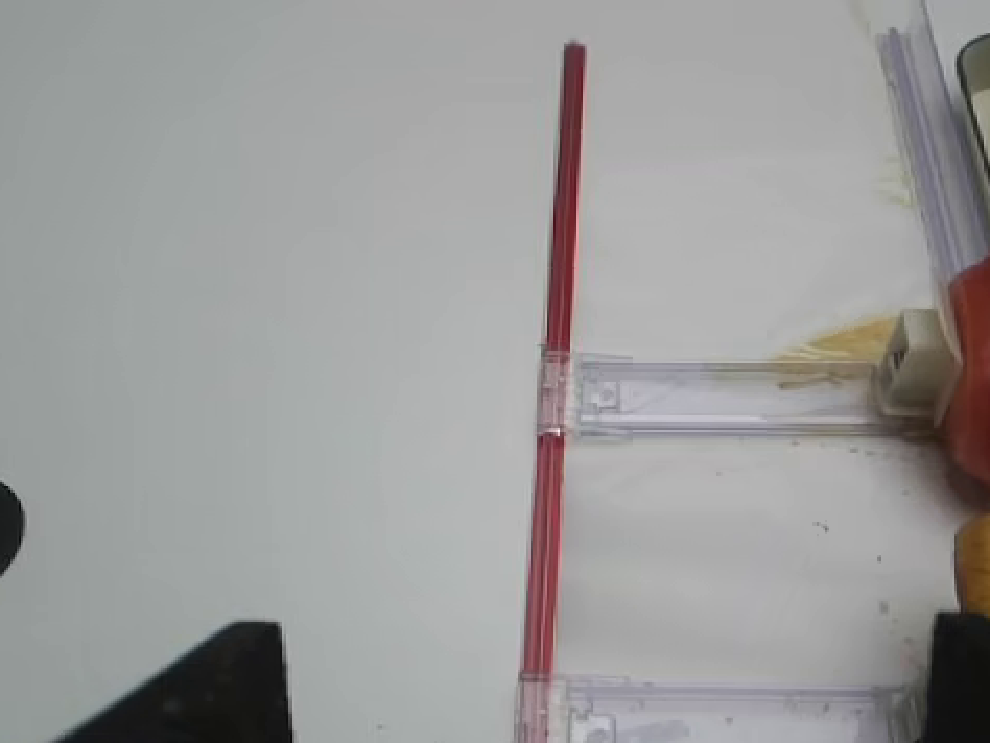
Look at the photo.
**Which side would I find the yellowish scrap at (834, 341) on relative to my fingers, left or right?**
I'd say right.

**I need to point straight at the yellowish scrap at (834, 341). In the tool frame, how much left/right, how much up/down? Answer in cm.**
The gripper should go 9.8cm right and 4.1cm down.

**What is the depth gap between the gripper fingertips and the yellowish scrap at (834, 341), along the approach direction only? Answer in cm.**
Around 30.5cm to go.

